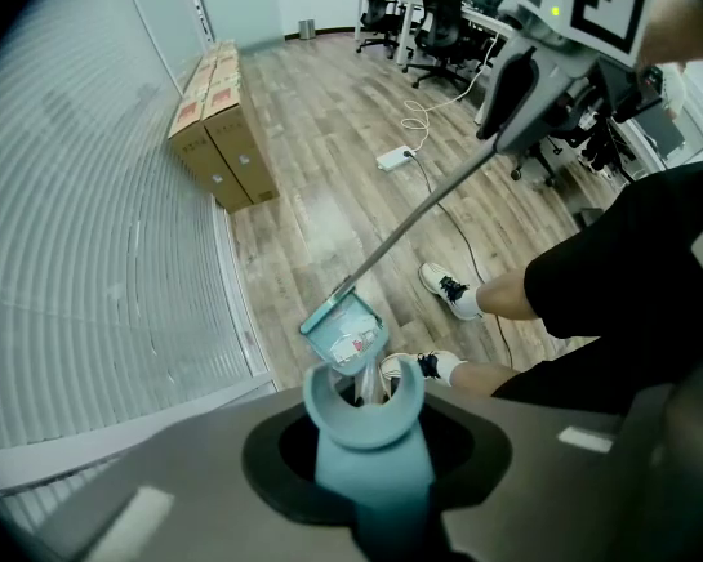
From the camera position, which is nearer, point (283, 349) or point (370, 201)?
point (283, 349)

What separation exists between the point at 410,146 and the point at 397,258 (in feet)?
2.397

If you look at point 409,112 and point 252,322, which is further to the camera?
point 409,112

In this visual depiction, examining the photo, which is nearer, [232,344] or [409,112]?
[232,344]

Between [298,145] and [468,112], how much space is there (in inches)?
54.55

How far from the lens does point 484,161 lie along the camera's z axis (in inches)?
6.30

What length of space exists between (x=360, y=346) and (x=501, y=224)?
0.929 m

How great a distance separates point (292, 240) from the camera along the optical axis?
0.798m

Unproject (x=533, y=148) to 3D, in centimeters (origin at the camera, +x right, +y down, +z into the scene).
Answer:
(124.8, -95.4, 87.0)

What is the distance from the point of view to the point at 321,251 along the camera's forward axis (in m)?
0.782

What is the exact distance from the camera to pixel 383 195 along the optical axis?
0.860 metres

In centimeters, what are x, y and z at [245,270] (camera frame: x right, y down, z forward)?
(-43.7, -4.6, 76.5)

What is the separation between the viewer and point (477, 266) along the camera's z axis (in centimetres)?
76.5

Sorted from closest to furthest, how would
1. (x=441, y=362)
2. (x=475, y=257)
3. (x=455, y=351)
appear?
(x=441, y=362), (x=455, y=351), (x=475, y=257)

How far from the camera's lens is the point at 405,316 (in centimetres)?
71.0

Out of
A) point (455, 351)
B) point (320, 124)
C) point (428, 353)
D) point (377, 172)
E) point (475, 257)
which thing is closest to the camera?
point (428, 353)

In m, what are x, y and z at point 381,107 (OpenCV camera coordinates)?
(0.175, -1.208, 1.082)

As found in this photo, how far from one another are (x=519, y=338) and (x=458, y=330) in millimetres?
334

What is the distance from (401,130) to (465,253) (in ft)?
2.836

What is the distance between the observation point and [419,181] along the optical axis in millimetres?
889

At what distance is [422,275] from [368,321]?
0.285 meters

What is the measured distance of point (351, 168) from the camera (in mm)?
908

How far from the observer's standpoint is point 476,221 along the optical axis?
82.9cm
